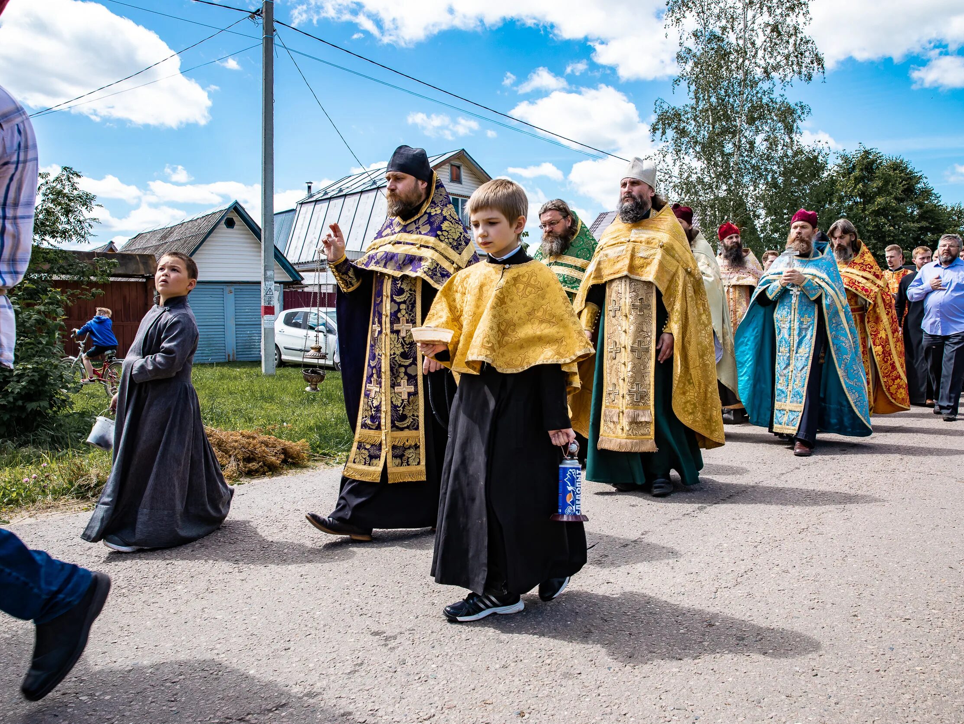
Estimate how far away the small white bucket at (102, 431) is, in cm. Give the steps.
Opposite edges: (109, 418), (97, 447)
Real size ≈ 16.9 cm
Size in the image = √((109 - 97)² + (447 - 418)²) = 31 px
Focal length ≈ 760 px
Depth = focal length × real size / size in the image = 760 × 16.9 / 31 = 414.3 cm
